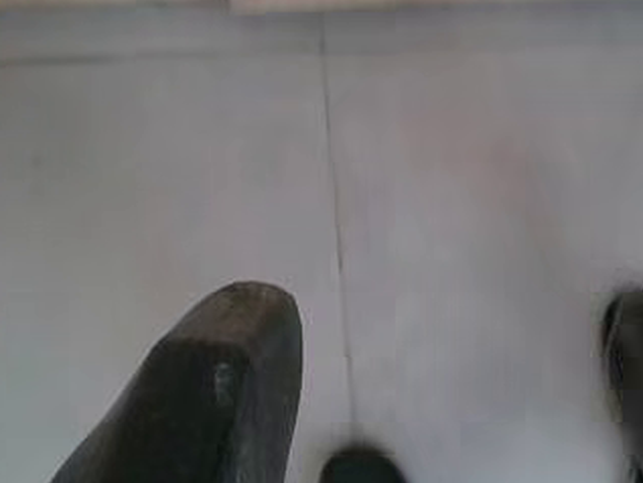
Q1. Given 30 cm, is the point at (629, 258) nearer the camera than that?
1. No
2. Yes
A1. 1

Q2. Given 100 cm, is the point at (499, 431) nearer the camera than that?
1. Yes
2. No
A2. 1

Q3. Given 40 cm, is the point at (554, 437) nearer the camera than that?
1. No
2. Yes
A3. 1

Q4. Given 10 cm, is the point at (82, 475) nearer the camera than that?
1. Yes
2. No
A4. 1

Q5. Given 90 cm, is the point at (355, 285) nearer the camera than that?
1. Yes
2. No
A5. 1

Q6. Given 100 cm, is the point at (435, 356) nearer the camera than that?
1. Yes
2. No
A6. 1

